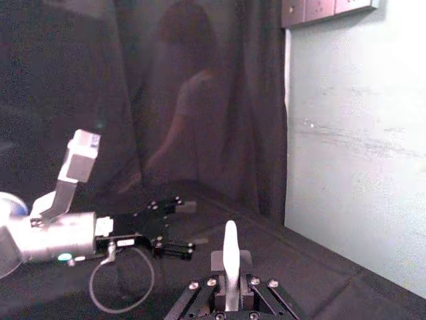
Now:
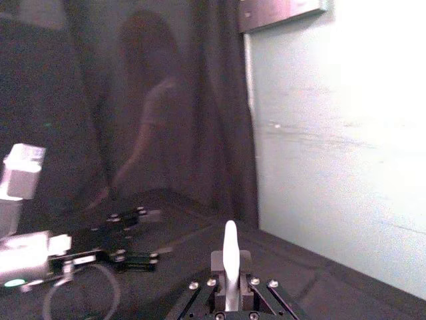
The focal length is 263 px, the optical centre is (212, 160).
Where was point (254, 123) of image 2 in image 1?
[287, 120]
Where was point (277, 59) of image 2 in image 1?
[317, 57]
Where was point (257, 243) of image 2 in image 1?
[286, 241]
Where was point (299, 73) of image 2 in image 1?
[341, 72]
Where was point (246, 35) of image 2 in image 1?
[288, 31]
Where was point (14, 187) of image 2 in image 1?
[74, 170]
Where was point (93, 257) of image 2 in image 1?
[133, 241]
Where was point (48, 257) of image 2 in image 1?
[95, 236]
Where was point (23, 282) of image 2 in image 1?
[71, 257]
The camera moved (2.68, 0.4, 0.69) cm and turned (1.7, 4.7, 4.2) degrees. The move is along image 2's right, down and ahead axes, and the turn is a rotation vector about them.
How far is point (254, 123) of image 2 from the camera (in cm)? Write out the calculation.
In image 1: (287, 120)
Lens distortion: small
Without the rotation = (287, 120) rotated by (-1.7, -4.7, -4.2) degrees = (261, 124)
Disparity in x = 261 - 254 = 7 px, too small to triangulate
Depth by eye ≈ 87.9 cm
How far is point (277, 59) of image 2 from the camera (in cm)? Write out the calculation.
In image 1: (317, 57)
Lens distortion: small
Without the rotation = (317, 57) rotated by (-1.7, -4.7, -4.2) degrees = (285, 62)
Disparity in x = 285 - 277 = 8 px, too small to triangulate
Depth by eye ≈ 76.9 cm
